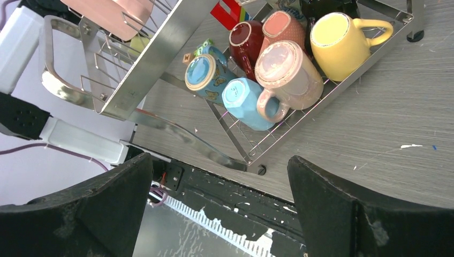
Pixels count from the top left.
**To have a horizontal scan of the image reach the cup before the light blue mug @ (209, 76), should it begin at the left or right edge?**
Right

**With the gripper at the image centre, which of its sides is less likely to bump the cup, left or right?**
Left

